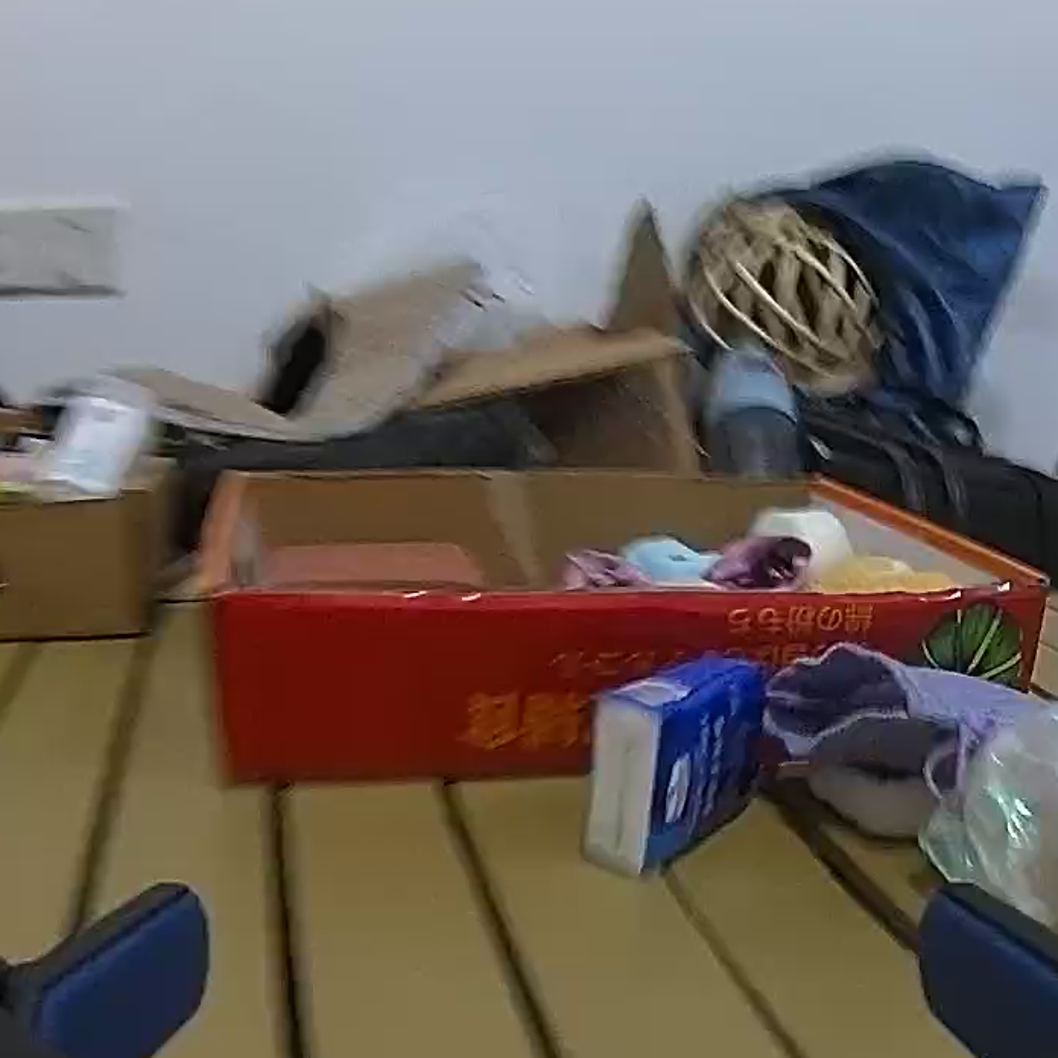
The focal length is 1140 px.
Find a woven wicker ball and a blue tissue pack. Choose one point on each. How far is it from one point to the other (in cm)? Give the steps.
Woven wicker ball: at (768, 277), depth ≈ 104.5 cm
Blue tissue pack: at (674, 736), depth ≈ 33.6 cm
Offset across the image ≈ 39.4 cm
Depth offset = 104.5 − 33.6 = 70.9 cm
Total distance = √(offset across the image² + depth offset²) = √(39.4² + 70.9²) = 81.1 cm
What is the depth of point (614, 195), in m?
1.133
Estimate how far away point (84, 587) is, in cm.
51.1
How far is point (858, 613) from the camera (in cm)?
41.0
